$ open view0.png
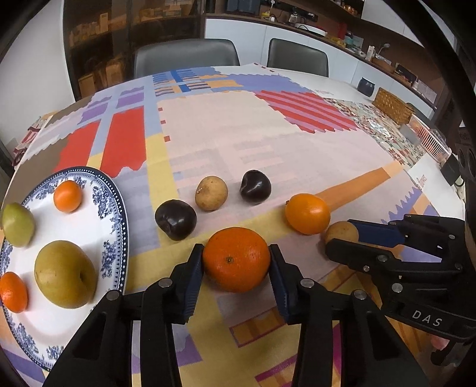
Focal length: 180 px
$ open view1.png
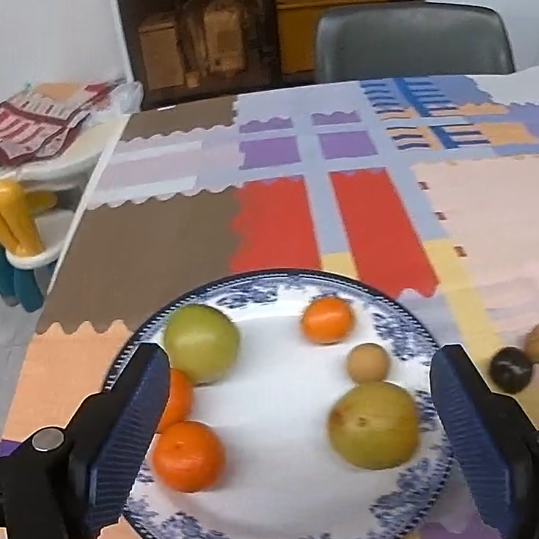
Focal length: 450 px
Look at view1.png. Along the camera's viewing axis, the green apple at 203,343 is 10 in out.
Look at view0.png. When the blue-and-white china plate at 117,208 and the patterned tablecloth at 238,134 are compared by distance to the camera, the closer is the blue-and-white china plate.
